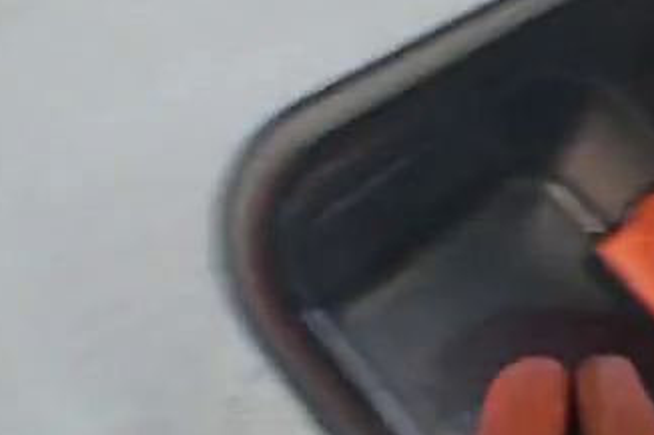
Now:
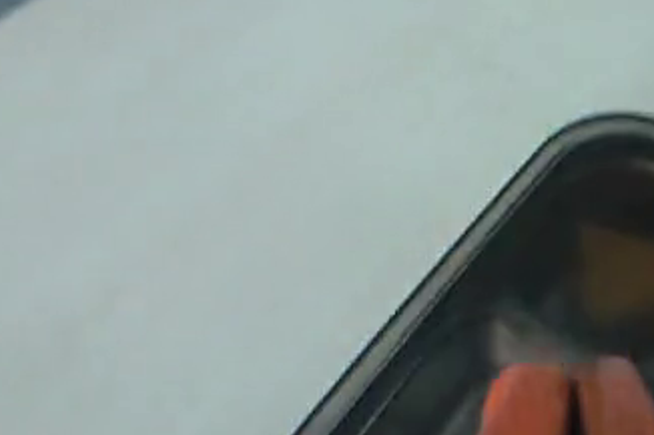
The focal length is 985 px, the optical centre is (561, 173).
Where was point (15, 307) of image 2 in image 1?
out of view
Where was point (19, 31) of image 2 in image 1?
out of view
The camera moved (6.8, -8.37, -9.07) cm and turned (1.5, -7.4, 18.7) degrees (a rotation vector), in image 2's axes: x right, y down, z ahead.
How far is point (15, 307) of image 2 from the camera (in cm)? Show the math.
Same point in image 1: out of view, so can't triangulate
Estimated depth ≈ 43.1 cm
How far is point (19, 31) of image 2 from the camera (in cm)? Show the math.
Same point in image 1: out of view, so can't triangulate
Estimated depth ≈ 51.9 cm
